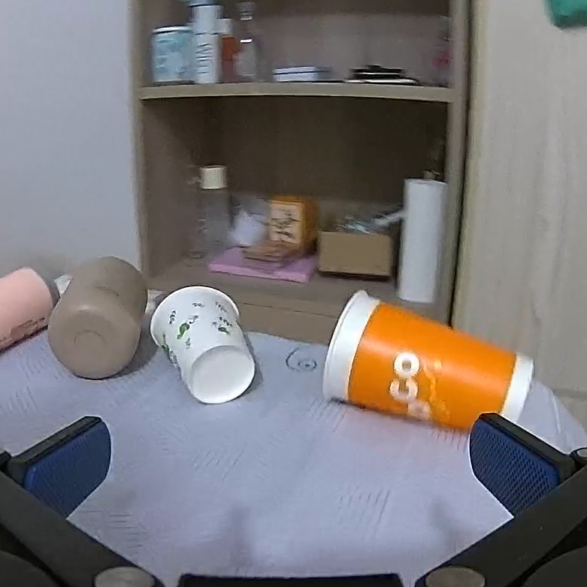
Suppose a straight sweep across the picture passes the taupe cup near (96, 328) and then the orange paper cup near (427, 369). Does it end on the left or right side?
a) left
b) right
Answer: b
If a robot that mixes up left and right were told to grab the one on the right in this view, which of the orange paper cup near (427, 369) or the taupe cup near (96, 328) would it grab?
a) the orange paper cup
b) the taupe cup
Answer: b
